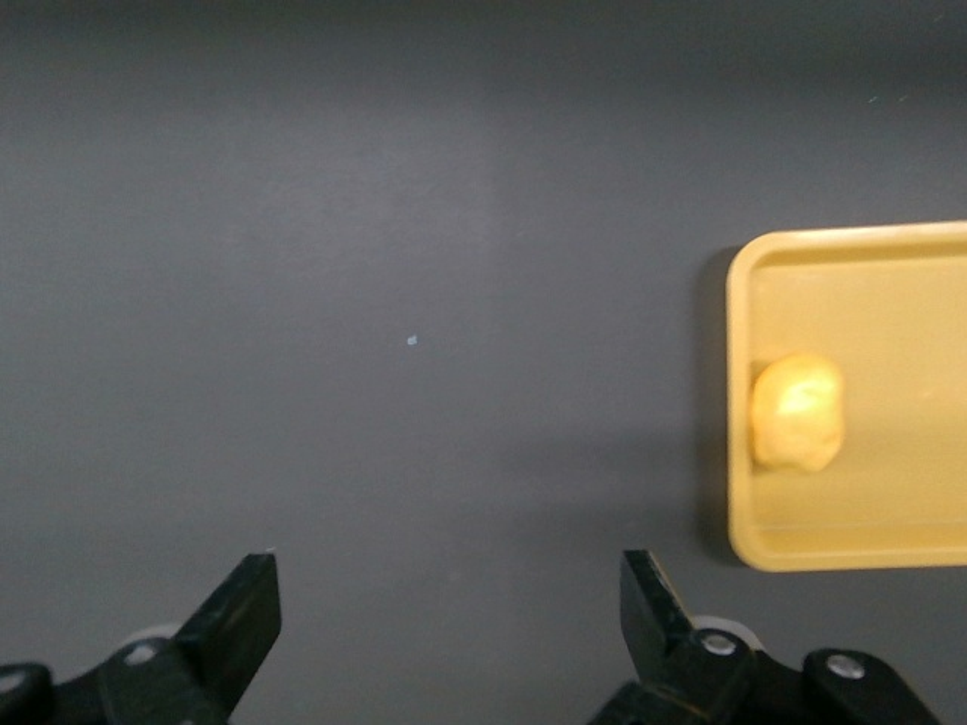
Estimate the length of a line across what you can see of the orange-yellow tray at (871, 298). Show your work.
True size ≈ 26.2 cm
Edge pixels: (846, 229), (849, 566)
Apparent size = sqrt((849 - 846)^2 + (566 - 229)^2) = 337 px
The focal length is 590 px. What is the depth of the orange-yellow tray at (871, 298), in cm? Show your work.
Depth = focal length * true size / apparent size = 590 * 26.2 / 337 = 45.9 cm
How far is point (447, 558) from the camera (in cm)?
49.8
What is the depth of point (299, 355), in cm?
48.6
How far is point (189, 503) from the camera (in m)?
0.501
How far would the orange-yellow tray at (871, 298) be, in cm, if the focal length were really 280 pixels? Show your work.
Depth = focal length * true size / apparent size = 280 * 26.2 / 337 = 21.8 cm
